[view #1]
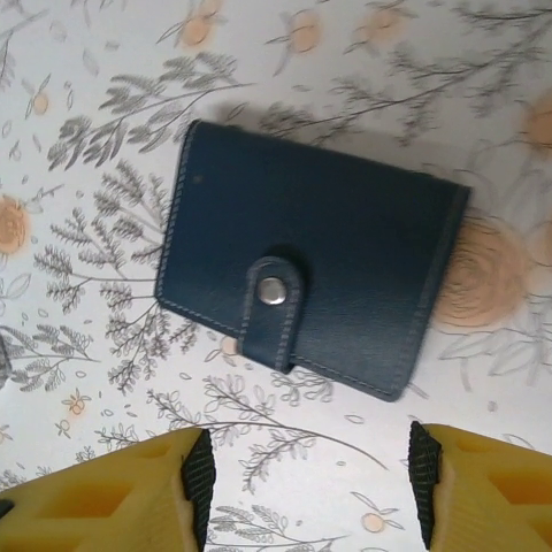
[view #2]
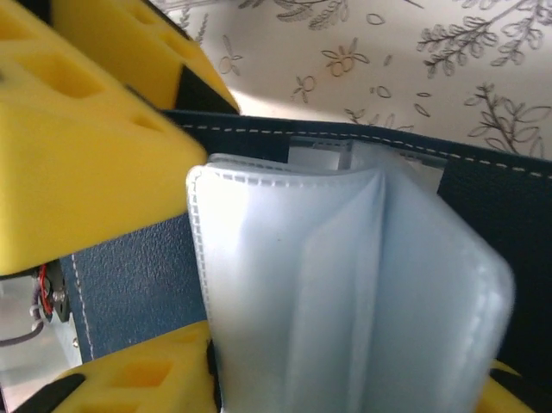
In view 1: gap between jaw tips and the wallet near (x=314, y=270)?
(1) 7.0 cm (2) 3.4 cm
(1)

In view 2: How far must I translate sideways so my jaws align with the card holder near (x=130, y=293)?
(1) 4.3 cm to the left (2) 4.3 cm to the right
(1)

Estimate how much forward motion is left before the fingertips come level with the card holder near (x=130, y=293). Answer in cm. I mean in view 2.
0.7 cm

